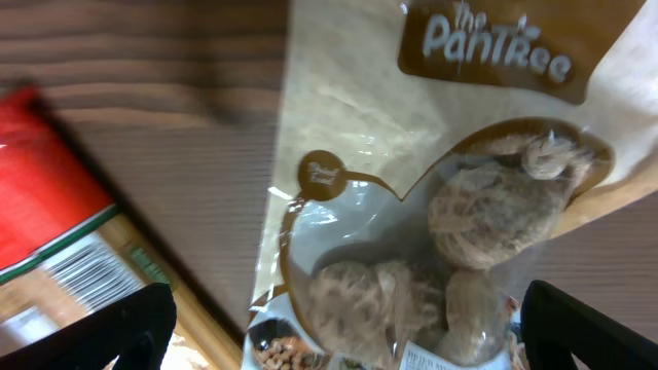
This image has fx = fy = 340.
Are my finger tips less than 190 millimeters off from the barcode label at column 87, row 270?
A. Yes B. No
A.
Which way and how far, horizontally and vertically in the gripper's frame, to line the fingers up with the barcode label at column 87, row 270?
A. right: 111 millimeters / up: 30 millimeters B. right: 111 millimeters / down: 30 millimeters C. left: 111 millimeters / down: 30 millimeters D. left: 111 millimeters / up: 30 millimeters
C.
